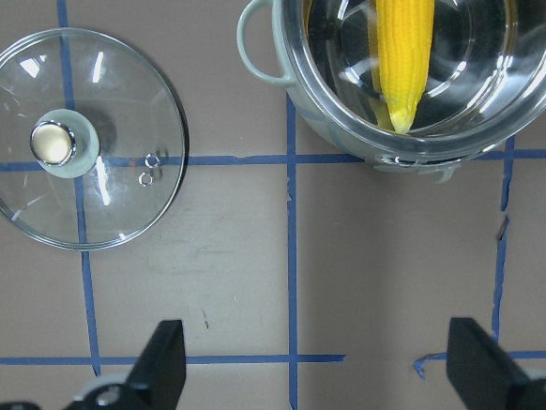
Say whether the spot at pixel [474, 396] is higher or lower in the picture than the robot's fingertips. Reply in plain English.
The spot at pixel [474, 396] is lower in the picture.
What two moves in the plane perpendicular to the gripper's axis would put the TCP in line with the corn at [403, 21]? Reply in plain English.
Shift 3.3 inches to the right and 6.4 inches up.
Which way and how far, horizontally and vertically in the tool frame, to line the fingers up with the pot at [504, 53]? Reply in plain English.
To line the gripper up with the pot at [504, 53] in its own frame, it should move 6.9 inches to the right and 5.4 inches up.
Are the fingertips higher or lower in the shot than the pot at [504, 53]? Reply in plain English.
The fingertips are lower in the shot.
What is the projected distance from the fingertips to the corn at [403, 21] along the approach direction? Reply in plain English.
That'd be 9.8 inches.
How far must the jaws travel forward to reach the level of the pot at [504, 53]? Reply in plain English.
The pot at [504, 53] is 10.2 inches ahead.
